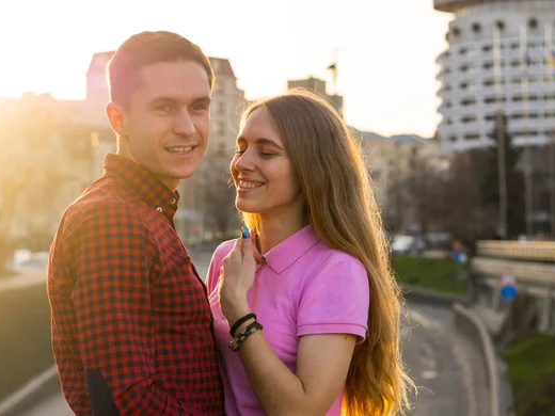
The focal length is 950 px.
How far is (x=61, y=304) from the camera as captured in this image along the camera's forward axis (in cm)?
276

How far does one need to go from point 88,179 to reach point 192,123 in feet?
185

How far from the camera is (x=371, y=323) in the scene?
10.6 ft

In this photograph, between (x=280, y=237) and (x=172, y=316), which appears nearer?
(x=172, y=316)

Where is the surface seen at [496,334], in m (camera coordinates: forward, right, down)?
(34.36, 7.96, 4.59)

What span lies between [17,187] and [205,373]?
34983 millimetres

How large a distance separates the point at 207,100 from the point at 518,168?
6890 cm

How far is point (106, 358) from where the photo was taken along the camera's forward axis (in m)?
2.55

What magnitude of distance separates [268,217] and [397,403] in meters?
0.84

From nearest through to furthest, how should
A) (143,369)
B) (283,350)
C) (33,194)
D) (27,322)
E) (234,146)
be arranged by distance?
(143,369), (283,350), (234,146), (27,322), (33,194)

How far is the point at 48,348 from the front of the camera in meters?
22.7

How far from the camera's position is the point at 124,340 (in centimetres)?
256

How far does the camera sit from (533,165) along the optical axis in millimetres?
76705

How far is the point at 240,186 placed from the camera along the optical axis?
10.7 feet

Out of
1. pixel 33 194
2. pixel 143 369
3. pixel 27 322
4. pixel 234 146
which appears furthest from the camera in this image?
pixel 33 194

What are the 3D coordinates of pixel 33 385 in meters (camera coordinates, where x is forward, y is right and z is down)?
(19.01, -4.86, 3.54)

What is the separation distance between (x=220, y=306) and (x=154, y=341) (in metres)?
0.44

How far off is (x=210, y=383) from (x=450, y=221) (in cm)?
6626

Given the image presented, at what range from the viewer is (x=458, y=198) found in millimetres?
68691

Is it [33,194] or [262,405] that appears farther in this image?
[33,194]

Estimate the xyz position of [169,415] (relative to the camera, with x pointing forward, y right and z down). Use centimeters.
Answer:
(264, -30, 58)

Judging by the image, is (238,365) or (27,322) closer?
(238,365)

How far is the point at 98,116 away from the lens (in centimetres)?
6139
